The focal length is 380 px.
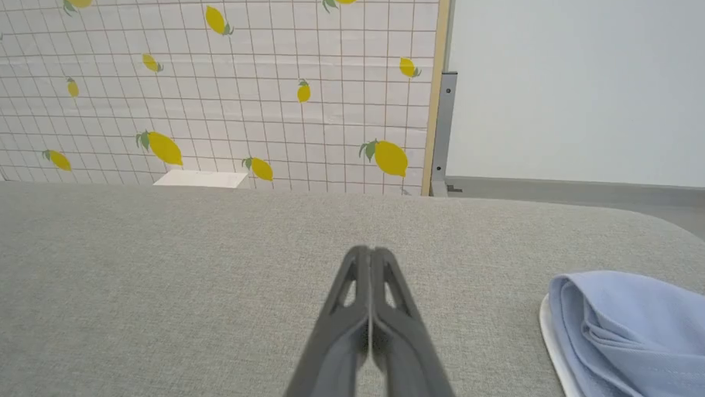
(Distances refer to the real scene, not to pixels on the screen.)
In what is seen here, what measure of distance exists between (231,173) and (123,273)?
0.71 meters

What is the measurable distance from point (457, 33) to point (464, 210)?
0.68 meters

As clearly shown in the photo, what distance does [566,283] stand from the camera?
0.830ft

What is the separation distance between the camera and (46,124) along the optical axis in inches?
39.93

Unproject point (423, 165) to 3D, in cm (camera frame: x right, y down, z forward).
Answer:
(17.3, -7.8, 92.3)

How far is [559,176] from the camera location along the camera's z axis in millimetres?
1077

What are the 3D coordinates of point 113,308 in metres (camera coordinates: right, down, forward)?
(-0.179, 0.082, 0.283)

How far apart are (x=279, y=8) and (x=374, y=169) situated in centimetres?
40.0

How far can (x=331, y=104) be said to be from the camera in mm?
885

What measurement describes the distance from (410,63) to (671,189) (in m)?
0.85

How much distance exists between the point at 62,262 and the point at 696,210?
1.43 m

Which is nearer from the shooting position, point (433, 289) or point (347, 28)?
point (433, 289)

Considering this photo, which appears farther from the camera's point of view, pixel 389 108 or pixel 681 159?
pixel 681 159

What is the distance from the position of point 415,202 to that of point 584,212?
0.617ft

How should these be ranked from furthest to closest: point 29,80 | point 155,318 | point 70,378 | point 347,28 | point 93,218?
point 29,80
point 347,28
point 93,218
point 155,318
point 70,378

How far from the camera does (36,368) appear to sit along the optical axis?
23.9 cm

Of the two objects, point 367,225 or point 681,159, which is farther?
point 681,159

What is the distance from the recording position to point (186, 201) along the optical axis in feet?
1.43

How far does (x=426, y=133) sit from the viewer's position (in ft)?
2.91

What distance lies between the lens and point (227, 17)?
827 millimetres

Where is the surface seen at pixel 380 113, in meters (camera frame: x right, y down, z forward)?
(0.066, -0.190, 0.880)

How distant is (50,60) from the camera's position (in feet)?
3.03

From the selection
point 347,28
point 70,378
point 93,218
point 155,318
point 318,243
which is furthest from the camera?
point 347,28
